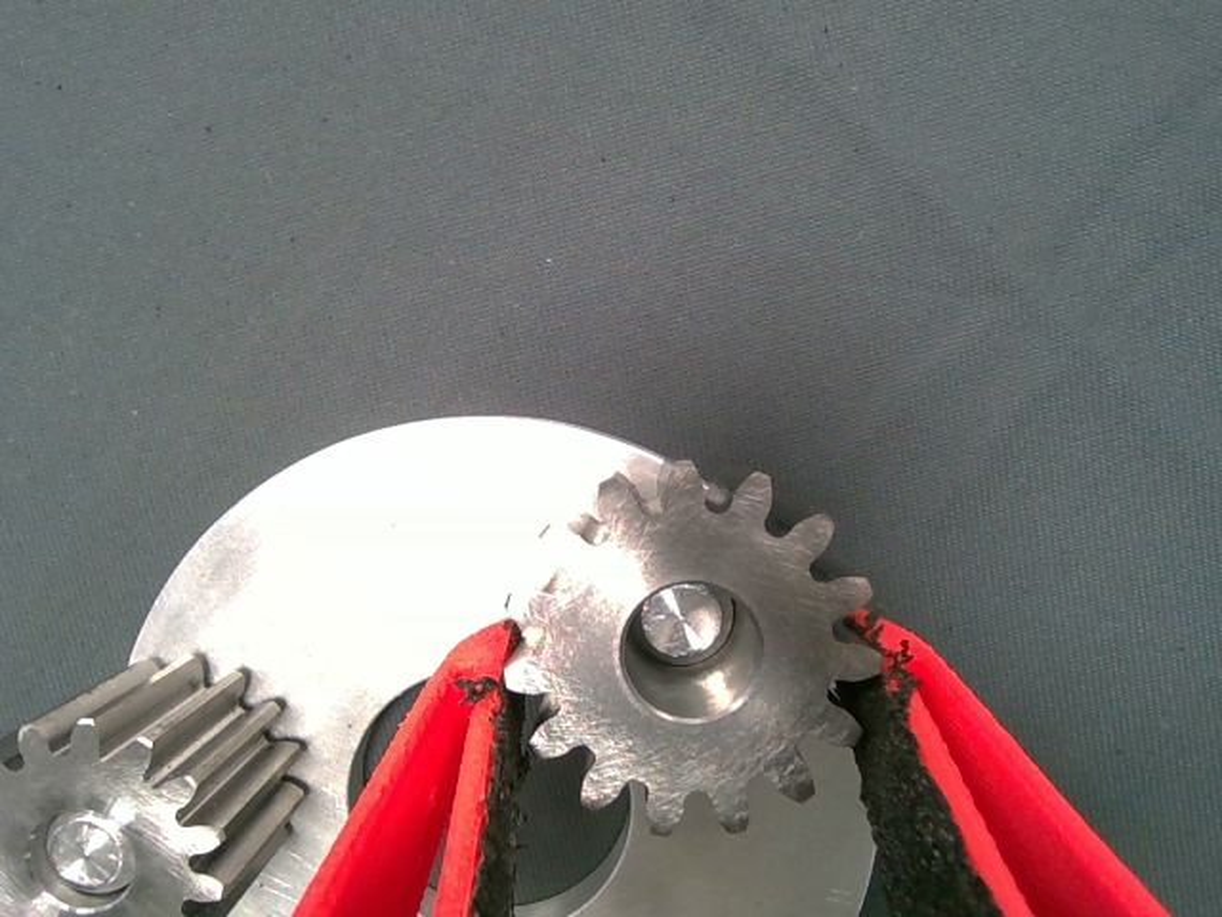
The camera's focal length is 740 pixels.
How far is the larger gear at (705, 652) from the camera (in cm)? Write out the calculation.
Actual size ≈ 3.7 cm
Endpoints: (522, 623), (863, 677)
Size in pixels = √((863 − 522)² + (677 − 623)²) = 345 px
Depth = focal length × actual size / size in pixels = 740 × 3.7 / 345 = 7.9 cm
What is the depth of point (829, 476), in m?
0.129
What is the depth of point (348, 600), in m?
0.126
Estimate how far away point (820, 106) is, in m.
0.124
